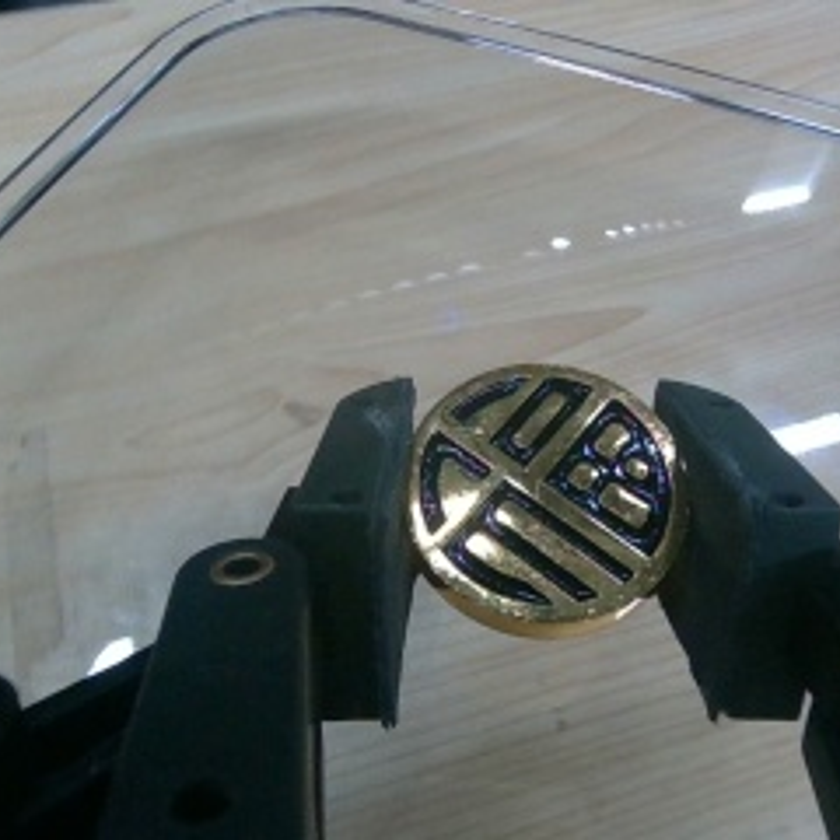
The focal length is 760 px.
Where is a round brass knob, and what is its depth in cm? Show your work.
Location: (547, 516)
Edge pixels: (546, 365), (546, 635)
Span in pixels = 635 − 365 = 270 px
True span ≈ 3.3 cm
Depth = focal length × true span ÷ span in pixels = 760 × 3.3 ÷ 270 = 9.3 cm
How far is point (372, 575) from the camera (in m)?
0.077
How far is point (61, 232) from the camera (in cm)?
21.3
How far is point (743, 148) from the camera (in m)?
0.241
